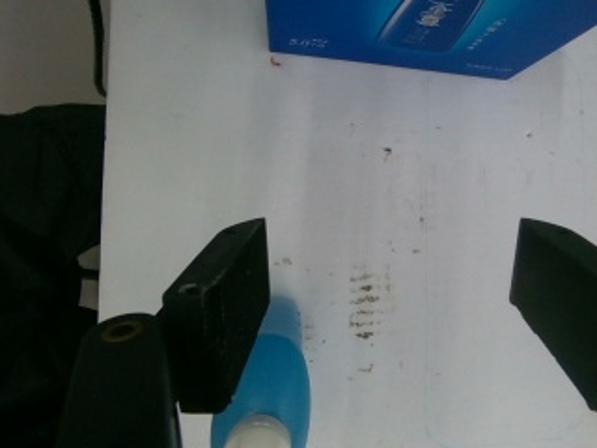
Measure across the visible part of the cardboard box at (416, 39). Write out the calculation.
Real size ≈ 25.4 cm
Endpoints: (269, 39), (573, 39)
Size in the image = 573 − 269 = 304 px
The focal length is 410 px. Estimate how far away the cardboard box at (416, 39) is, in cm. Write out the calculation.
Depth = focal length × real size / size in the image = 410 × 25.4 / 304 = 34.3 cm
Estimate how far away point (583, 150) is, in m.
0.43
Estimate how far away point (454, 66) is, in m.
0.39
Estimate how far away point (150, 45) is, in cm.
36.5
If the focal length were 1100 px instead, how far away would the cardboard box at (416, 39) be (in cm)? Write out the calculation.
Depth = focal length × real size / size in the image = 1100 × 25.4 / 304 = 91.9 cm
